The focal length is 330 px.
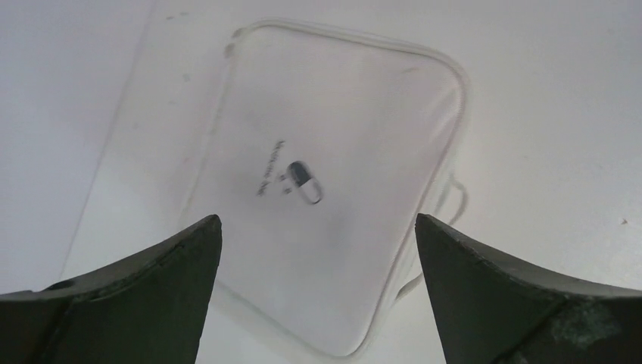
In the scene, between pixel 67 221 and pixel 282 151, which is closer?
pixel 282 151

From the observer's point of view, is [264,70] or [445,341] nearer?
[445,341]

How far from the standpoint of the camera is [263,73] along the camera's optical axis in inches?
11.41

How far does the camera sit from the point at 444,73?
0.226m

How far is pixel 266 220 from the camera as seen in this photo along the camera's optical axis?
0.941 feet

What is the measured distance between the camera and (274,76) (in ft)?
0.936

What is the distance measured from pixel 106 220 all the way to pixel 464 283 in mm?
566

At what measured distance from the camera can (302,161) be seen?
10.76 inches

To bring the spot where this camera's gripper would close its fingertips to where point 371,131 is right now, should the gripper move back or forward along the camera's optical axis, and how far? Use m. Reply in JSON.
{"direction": "forward", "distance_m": 0.100}

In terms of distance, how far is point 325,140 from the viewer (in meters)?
0.265

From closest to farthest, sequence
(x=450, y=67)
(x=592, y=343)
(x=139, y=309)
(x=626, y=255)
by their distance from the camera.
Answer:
(x=592, y=343) < (x=139, y=309) < (x=450, y=67) < (x=626, y=255)

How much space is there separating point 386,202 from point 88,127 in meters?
0.487

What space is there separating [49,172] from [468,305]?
58.8 cm

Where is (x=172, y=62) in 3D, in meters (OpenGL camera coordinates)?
(-0.218, 0.177, -0.470)

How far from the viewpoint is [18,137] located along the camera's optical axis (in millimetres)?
429

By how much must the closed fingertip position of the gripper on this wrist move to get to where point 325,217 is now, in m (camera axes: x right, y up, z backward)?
(0.004, -0.009, -0.116)

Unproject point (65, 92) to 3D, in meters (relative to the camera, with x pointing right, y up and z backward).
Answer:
(-0.361, 0.128, -0.451)

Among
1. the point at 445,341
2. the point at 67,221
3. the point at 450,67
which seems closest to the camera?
the point at 445,341

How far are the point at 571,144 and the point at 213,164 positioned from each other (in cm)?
31.2

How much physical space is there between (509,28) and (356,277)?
26.0cm

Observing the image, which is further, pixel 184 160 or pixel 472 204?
pixel 184 160

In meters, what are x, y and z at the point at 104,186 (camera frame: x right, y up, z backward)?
(-0.350, -0.002, -0.518)

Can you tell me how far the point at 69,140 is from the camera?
0.480m

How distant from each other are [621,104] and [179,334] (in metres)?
0.341

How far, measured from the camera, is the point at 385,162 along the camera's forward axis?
0.245 meters

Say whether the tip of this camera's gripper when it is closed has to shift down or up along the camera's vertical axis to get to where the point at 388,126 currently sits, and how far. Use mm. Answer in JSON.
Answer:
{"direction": "up", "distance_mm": 61}

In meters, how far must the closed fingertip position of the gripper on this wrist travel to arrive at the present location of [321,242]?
0.121
